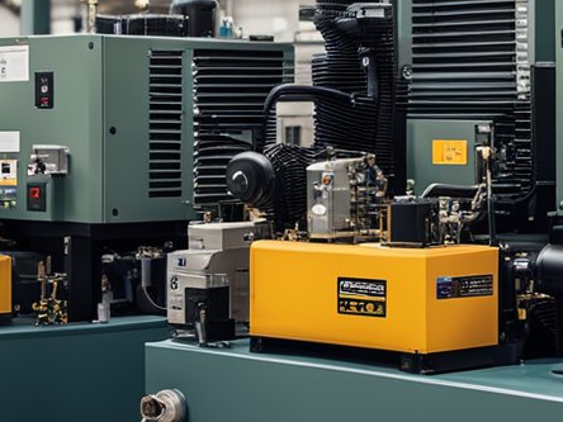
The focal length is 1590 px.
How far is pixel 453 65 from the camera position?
4.74 m

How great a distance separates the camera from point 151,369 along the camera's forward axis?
4840mm

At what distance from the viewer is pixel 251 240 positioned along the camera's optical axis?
4.86 meters

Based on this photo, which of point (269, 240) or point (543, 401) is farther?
point (269, 240)

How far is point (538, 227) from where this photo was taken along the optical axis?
4.65m

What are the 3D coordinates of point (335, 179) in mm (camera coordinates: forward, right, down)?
(4357, 148, -87)

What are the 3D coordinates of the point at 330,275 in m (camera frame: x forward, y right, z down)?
(4.24, 0.13, 0.17)

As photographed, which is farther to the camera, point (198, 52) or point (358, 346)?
point (198, 52)

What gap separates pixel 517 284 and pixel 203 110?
5.99 ft

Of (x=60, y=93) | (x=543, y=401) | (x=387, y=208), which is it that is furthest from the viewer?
(x=60, y=93)

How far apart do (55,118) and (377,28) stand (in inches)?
56.5

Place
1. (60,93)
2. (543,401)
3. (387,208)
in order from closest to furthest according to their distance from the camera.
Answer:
(543,401), (387,208), (60,93)

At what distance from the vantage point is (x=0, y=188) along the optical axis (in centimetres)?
592

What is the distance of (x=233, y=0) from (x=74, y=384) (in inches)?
659

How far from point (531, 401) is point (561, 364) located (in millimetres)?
547

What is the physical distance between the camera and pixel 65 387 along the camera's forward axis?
5746 mm

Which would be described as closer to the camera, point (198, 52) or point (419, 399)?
point (419, 399)

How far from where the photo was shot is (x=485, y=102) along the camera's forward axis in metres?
4.65

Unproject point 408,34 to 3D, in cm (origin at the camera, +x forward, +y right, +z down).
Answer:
(487, 39, -54)

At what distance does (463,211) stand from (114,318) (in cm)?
186

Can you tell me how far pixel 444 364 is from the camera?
404cm

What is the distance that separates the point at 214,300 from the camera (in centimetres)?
476

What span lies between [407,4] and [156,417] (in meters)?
1.45
